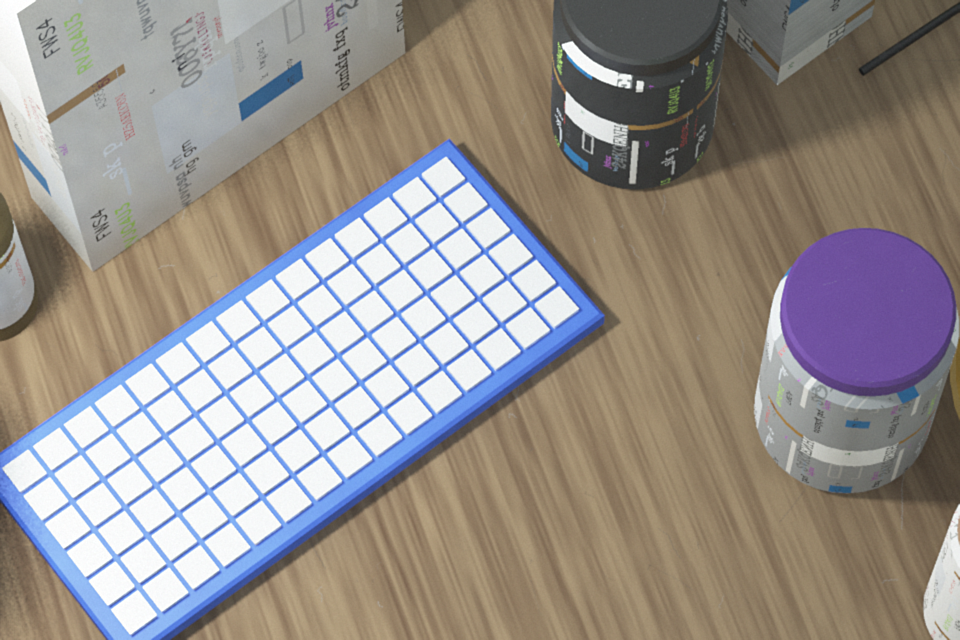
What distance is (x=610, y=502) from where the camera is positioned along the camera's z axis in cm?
156.9

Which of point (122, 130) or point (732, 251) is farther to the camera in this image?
point (732, 251)

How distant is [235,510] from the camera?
1.551 m

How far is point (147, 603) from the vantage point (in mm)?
1532

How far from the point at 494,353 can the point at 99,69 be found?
0.260 m

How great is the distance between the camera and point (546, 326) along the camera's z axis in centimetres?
159.0

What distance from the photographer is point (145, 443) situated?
1566 millimetres

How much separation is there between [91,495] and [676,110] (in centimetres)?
35.1

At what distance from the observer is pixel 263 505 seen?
1.552 metres

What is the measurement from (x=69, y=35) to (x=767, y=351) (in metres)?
0.367

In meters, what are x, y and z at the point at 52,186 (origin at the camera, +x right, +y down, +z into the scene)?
(-0.215, -0.067, 1.567)

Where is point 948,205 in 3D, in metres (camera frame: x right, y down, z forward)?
(0.246, -0.060, 1.634)

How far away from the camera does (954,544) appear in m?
1.441

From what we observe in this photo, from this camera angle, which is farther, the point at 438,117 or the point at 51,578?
the point at 438,117

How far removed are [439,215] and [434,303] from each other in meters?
0.049

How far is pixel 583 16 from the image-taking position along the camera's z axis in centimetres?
152.5
